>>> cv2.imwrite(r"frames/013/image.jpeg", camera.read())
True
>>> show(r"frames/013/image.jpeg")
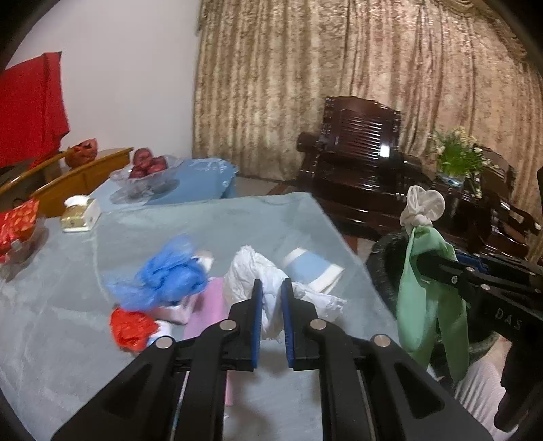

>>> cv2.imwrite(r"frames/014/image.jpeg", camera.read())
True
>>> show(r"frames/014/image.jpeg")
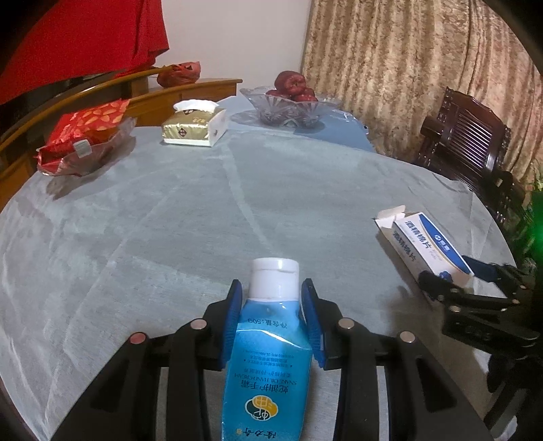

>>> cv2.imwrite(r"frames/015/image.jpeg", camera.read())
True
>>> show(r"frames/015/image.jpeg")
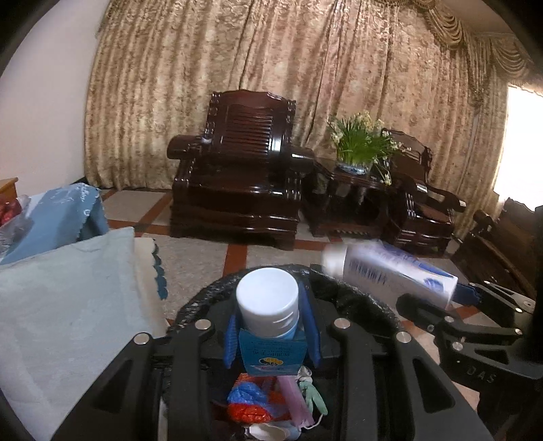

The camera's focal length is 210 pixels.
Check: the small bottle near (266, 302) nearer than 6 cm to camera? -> No.
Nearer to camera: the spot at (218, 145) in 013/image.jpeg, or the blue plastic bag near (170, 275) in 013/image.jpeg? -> blue plastic bag near (170, 275) in 013/image.jpeg
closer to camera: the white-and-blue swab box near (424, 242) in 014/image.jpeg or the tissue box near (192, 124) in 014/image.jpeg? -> white-and-blue swab box
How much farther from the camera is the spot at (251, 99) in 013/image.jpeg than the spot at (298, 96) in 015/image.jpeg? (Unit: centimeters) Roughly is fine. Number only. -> 33
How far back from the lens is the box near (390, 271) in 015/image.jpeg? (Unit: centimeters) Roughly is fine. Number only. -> 13
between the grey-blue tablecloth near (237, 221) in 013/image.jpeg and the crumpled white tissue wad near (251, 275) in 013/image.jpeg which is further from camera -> grey-blue tablecloth
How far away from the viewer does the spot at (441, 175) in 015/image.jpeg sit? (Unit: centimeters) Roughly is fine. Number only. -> 192
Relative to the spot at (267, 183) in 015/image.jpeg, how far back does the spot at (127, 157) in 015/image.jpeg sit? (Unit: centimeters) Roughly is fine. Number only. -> 35
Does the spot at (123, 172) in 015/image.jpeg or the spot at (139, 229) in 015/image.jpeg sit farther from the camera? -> spot at (123, 172) in 015/image.jpeg
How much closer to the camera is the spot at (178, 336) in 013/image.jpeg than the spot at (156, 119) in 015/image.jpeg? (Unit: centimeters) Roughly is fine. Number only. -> 131
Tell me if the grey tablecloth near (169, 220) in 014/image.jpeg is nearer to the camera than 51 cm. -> Yes.
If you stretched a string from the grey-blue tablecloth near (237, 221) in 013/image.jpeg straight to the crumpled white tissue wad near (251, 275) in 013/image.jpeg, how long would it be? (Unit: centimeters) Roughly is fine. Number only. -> 34
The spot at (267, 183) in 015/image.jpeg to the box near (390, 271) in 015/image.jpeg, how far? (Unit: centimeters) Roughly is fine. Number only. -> 120
